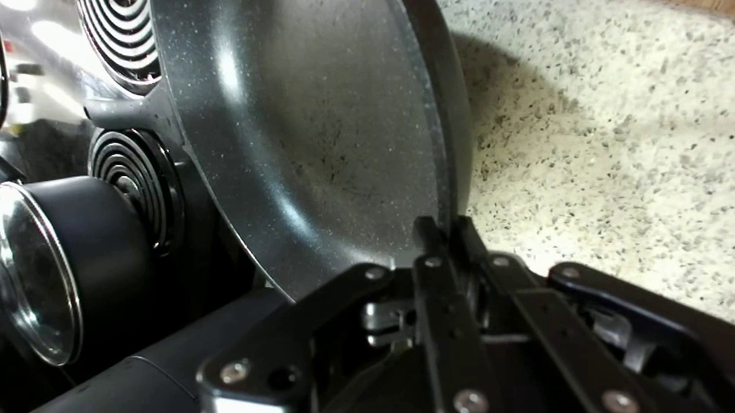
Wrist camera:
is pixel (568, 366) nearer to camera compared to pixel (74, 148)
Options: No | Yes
Yes
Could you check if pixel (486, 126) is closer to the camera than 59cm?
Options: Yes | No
Yes
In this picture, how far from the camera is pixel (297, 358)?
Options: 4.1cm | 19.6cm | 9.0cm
9.0cm
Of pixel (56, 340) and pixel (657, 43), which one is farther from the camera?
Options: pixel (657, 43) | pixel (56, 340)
pixel (56, 340)
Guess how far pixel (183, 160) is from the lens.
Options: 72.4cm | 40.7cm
40.7cm
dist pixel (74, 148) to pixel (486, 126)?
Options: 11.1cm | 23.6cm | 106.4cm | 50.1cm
50.1cm
